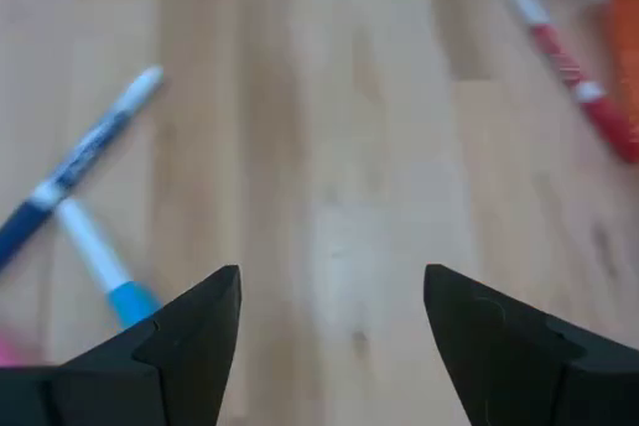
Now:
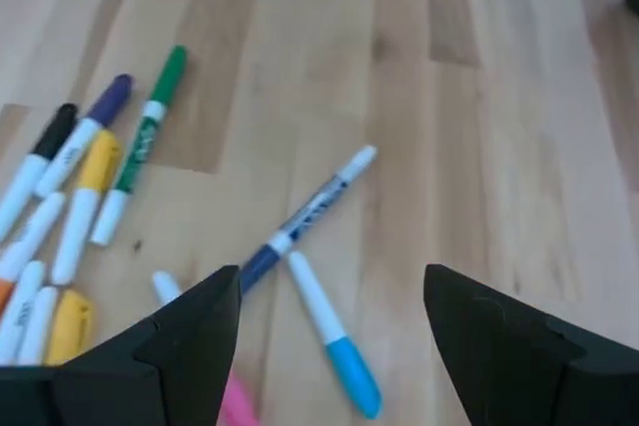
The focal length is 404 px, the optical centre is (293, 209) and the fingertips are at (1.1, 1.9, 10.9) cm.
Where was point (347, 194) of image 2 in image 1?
[131, 124]
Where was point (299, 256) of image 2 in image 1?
[72, 206]
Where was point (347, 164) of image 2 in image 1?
[125, 92]
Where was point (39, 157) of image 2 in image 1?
out of view
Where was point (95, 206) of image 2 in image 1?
out of view
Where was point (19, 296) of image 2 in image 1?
out of view
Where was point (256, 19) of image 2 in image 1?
out of view
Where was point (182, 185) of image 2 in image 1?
out of view
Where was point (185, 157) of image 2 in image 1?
out of view
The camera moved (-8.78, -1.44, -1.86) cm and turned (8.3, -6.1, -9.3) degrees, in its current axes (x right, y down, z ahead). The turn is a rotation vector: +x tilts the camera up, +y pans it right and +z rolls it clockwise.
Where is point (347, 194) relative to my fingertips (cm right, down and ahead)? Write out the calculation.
Match in image 1: (131, 124)
Lens distortion: small
With the camera's turn undone = (131, 124) rotated by (-8.3, 6.1, 9.3) degrees = (192, 165)
Shift in x = 192 - 347 = -155 px
Pixels from centre = 192 - 293 = -101 px
Depth = (focal length × move right - pixels from centre × move ahead) / shift = (404 × (-8.78) - (-101) × (-1.86)) / (-155) = (-3547.12 - 187.86) / (-155) = -3734.98 / (-155) = 24.1 cm
Right of the camera = (x - centre x) × depth / focal length = (347 - 293) × 24.1 / 404 = 3.2 cm
Down from the camera = (y - centre y) × depth / focal length = (194 - 209) × 24.1 / 404 = -0.9 cm
Offset = (right, down, depth) - fingertips = (3.2, -0.9, 24.1) - (1.1, 1.9, 10.9) = (2.1, -2.8, 13.2) cm
Between the fingers? no
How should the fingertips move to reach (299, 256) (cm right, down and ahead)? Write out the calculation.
Match in image 1: (72, 206)
Lens distortion: small
With the camera's turn undone = (72, 206) rotated by (-8.3, 6.1, 9.3) degrees = (123, 233)
Shift in x = 123 - 299 = -176 px
Pixels from centre = 123 - 293 = -170 px
Depth = (focal length × move right - pixels from centre × move ahead) / shift = (404 × (-8.78) - (-170) × (-1.86)) / (-176) = (-3547.12 - 316.2) / (-176) = -3863.32 / (-176) = 22.0 cm
Right of the camera = (x - centre x) × depth / focal length = (299 - 293) × 22.0 / 404 = 0.3 cm
Down from the camera = (y - centre y) × depth / focal length = (256 - 209) × 22.0 / 404 = 2.6 cm
Offset = (right, down, depth) - fingertips = (0.3, 2.6, 22.0) - (1.1, 1.9, 10.9) = (-0.8, 0.7, 11.1) cm
Between the fingers? no
